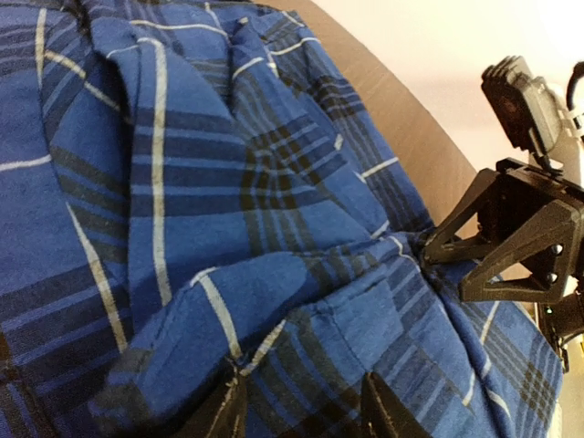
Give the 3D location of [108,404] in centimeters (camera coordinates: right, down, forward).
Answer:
(-5.1, 4.7, 6.1)

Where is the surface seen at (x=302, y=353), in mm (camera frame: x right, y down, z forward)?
(1, 42, 98)

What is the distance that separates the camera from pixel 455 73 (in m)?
0.418

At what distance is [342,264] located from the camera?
0.408 feet

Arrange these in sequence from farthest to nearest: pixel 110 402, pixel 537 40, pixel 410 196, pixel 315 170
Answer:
pixel 537 40 → pixel 410 196 → pixel 315 170 → pixel 110 402

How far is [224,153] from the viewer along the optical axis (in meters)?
0.113

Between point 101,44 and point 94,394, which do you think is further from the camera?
point 101,44

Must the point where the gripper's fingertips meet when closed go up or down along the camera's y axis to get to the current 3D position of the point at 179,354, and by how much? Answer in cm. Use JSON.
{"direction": "up", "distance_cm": 1.8}

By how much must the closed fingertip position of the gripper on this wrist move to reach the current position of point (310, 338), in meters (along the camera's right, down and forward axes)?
(0.003, -0.015, 0.007)

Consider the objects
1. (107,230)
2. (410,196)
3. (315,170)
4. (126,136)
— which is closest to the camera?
(107,230)

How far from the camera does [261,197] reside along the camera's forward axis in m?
0.128

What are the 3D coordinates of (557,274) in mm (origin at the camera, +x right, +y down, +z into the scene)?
(151, 27, 135)

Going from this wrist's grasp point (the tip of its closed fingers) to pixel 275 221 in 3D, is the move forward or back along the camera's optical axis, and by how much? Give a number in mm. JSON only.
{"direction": "forward", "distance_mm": 35}

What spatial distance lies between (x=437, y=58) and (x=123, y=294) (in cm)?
53.0

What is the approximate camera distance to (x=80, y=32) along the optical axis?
0.101 meters

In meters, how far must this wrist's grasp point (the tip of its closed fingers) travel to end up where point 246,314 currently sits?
0.031

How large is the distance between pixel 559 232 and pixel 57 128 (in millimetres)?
231

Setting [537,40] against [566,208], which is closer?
[566,208]

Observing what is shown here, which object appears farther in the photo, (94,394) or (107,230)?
(107,230)

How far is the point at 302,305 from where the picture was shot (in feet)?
0.350

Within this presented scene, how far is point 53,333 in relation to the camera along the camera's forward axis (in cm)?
6.5

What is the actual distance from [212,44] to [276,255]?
0.153 metres

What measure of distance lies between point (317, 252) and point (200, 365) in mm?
66

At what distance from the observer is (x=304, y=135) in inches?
6.72

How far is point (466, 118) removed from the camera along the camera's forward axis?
17.80 inches

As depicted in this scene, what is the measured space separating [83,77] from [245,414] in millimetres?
143
